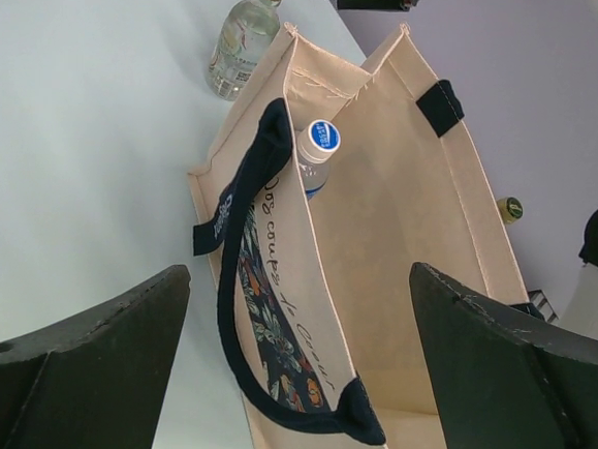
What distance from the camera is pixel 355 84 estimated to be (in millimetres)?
313

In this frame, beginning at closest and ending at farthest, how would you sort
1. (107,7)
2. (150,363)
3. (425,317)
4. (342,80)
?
(150,363) < (425,317) < (342,80) < (107,7)

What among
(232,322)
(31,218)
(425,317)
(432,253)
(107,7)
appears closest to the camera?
(425,317)

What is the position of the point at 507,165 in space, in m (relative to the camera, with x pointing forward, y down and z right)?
(0.639, -0.095, 0.335)

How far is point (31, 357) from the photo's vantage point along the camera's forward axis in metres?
0.068

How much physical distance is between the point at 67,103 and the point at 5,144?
0.078m

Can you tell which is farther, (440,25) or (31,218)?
(440,25)

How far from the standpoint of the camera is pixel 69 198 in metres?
0.422

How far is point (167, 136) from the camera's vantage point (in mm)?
490

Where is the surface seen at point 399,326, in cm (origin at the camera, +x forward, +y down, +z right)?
(40.8, 10.3, 10.2)

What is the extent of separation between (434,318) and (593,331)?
29.9 cm

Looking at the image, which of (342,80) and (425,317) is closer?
(425,317)

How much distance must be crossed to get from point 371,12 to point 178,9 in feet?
1.121

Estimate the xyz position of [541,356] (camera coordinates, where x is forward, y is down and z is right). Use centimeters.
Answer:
(6.8, 2.3, 4.2)

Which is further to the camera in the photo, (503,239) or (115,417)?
(503,239)

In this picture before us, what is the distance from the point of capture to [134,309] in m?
0.102

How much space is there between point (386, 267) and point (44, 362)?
38.1 cm

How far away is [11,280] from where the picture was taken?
0.379m

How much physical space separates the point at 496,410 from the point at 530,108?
615mm

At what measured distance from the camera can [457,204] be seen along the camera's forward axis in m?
0.341

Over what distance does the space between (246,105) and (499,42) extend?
436 mm

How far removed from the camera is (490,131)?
0.639m

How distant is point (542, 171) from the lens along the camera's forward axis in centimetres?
60.4
